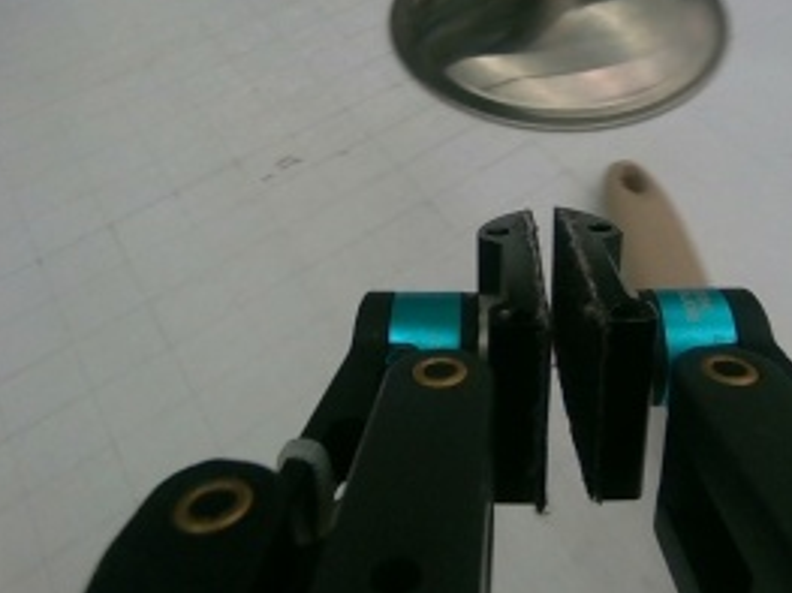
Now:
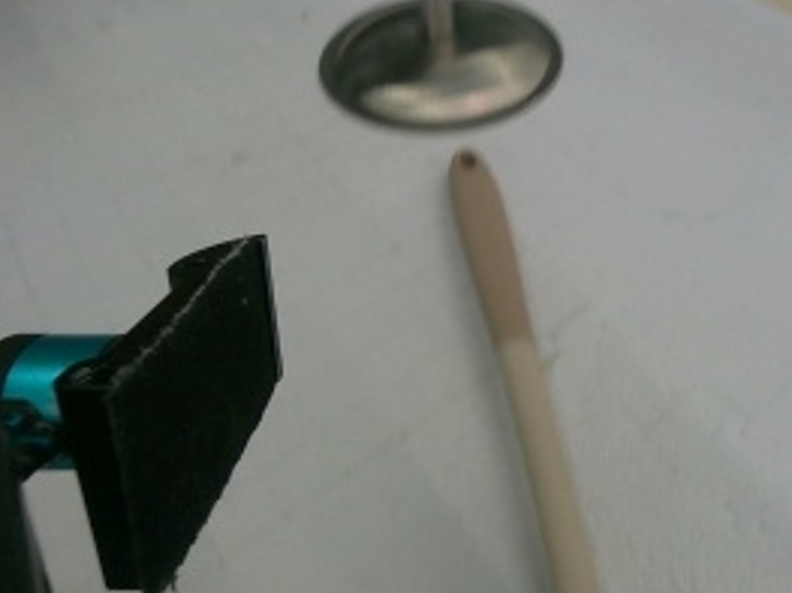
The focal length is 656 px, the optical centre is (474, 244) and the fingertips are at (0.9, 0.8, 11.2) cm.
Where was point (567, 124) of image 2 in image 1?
[753, 128]
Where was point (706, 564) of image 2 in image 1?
out of view
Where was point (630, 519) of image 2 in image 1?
out of view
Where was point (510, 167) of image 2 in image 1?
[685, 189]
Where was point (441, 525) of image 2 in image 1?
out of view
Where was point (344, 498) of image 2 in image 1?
out of view
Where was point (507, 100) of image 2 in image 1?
[660, 87]
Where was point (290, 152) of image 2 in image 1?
[360, 153]
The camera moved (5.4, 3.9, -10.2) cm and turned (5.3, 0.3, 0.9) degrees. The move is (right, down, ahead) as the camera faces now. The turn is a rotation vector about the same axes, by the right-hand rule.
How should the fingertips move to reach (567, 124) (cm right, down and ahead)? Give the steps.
Same point in image 1: (753, 128)
Lens distortion: small
Without the rotation = (753, 128) rotated by (-5.3, -0.3, -0.9) degrees = (744, 186)
Shift in x = 744 - 567 = 177 px
Pixels from centre = 744 - 474 = 270 px
Depth = (focal length * move right - pixels from centre * move ahead) / shift = (656 * 5.4 - 270 * (-10.2)) / 177 = (3542.4 - (-2754)) / 177 = 6296.4 / 177 = 35.6 cm
Right of the camera = (x - centre x) * depth / focal length = (567 - 474) * 35.6 / 656 = 5.0 cm
Down from the camera = (y - centre y) * depth / focal length = (124 - 244) * 35.6 / 656 = -6.5 cm
From the fingertips = (right, down, depth) - fingertips = (5.0, -6.5, 35.6) - (0.9, 0.8, 11.2) = (4.1, -7.3, 24.4) cm
Would the fingertips close on that exact spot? no
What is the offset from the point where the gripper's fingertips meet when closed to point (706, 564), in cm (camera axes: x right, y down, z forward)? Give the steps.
Same point in image 1: out of view, so can't triangulate
Depth ≈ 20.8 cm
Right of the camera = (x - centre x) * depth / focal length = (706 - 474) * 20.8 / 656 = 7.4 cm
Down from the camera = (y - centre y) * depth / focal length = (564 - 244) * 20.8 / 656 = 10.1 cm
From the fingertips = (right, down, depth) - fingertips = (7.4, 10.1, 20.8) - (0.9, 0.8, 11.2) = (6.5, 9.3, 9.6) cm
Would the fingertips close on that exact spot? no
